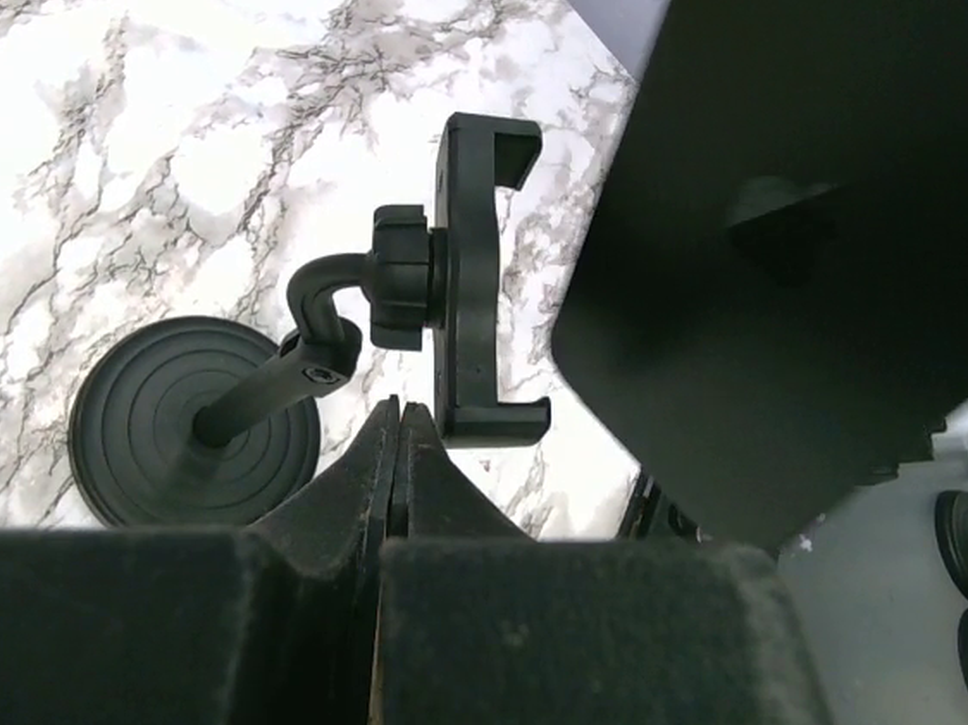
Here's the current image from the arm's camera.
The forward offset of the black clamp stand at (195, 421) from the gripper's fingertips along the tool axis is 8 cm.
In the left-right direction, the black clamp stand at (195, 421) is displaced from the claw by 10 cm left.
